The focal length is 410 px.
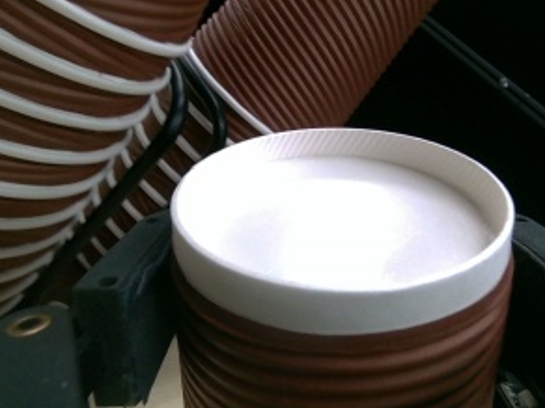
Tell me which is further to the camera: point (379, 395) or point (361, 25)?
point (361, 25)

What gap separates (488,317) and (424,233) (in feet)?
0.064

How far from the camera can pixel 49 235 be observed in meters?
0.151

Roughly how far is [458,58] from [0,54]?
1.270 meters

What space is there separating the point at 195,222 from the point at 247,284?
26mm

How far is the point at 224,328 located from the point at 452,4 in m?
1.366

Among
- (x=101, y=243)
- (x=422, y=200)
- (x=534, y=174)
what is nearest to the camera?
(x=422, y=200)

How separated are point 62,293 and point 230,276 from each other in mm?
173

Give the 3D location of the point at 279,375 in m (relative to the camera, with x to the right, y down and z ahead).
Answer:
(0.001, 0.027, 0.064)

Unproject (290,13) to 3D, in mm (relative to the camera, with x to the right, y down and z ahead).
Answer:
(7, -78, 167)

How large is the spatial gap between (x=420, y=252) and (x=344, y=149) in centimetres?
4.4

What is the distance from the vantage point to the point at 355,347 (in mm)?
60

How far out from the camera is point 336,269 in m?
0.072

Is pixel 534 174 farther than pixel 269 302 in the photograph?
Yes

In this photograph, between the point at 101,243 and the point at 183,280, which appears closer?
the point at 183,280

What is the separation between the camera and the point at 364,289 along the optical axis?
0.188 ft

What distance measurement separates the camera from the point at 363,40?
6.83 inches

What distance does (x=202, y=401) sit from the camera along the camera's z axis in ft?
0.249

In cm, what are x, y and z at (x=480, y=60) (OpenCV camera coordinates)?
(58.4, -40.3, 110.7)

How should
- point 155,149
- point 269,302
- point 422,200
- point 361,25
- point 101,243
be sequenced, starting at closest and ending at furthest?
1. point 269,302
2. point 422,200
3. point 155,149
4. point 361,25
5. point 101,243

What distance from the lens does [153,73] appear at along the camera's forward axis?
0.416 ft

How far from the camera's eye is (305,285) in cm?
5.8

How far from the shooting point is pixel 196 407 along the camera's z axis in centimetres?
7.8
